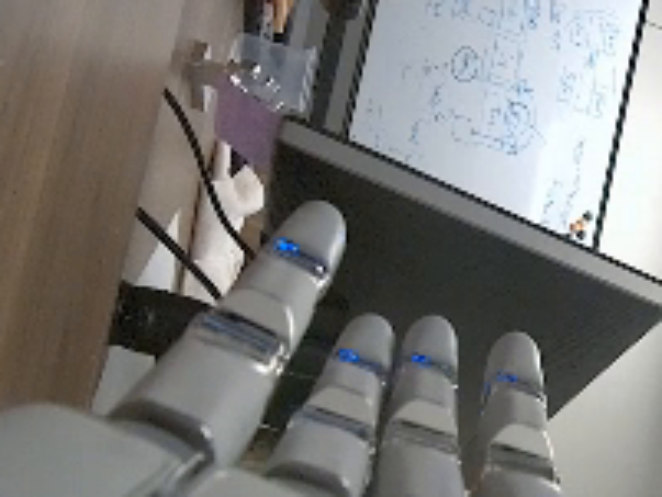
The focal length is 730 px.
Query: Give the depth of pixel 406,21 relative to the camera.
Result: Approximately 6.8 ft.
Query: i need the depth for pixel 634,169
Result: I'd estimate 7.5 ft.
Query: Is pixel 482,251 or is pixel 643,222 the farther one from the camera?
Result: Pixel 643,222 is deeper.
Query: What's the range from the camera to pixel 485,8?
Result: Its depth is about 6.8 ft.
Query: From the camera, how far is pixel 597,156?
Result: Roughly 6.7 ft.
Query: How far away from the viewer does pixel 77,202 sit?
Result: Maybe 1.5 ft.
Query: Length of the straight line joining pixel 406,21 and pixel 77,202?
Result: ~5.7 ft
